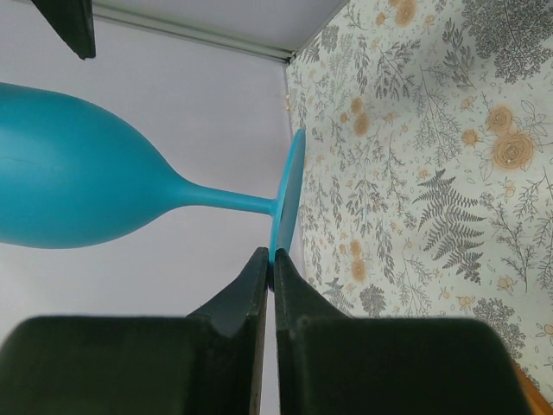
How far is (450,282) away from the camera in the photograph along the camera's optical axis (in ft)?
1.487

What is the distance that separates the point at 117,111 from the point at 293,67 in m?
0.416

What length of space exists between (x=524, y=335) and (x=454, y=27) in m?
0.395

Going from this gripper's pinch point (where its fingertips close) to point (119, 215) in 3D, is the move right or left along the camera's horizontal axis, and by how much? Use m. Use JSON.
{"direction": "left", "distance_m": 0.066}

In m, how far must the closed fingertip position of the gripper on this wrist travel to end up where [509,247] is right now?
0.361

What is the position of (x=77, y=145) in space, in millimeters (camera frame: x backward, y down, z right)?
(-137, -27, -83)

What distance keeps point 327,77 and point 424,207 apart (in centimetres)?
36.1

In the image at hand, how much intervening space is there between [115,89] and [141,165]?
63.7 cm

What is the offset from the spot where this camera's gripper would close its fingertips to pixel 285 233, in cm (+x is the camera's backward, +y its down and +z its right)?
(-0.1, -0.9, 0.7)

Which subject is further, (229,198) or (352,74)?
(352,74)

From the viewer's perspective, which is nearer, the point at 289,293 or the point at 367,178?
the point at 289,293

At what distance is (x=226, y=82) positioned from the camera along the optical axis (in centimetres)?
80.3

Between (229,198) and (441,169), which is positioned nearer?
(229,198)

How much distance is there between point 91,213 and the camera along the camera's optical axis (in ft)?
0.461

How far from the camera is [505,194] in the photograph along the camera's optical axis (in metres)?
0.390

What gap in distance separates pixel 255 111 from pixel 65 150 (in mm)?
726

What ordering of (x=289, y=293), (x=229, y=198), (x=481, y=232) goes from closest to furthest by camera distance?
(x=289, y=293) < (x=229, y=198) < (x=481, y=232)

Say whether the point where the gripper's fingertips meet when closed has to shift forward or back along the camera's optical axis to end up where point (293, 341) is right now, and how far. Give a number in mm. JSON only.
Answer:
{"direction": "back", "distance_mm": 107}

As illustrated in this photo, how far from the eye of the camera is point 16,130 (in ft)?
0.433

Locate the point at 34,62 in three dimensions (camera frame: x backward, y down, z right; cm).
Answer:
(-61.9, -27.8, -45.6)

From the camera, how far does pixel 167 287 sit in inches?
25.92

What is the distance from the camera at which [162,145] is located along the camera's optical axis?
70.3cm

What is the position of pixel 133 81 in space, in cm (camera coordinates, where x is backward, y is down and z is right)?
(-69.7, -27.2, -30.4)

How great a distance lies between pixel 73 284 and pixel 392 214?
0.560 m

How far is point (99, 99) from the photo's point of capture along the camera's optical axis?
0.661m

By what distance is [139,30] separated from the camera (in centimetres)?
72.2

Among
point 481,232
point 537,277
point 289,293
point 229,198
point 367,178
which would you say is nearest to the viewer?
point 289,293
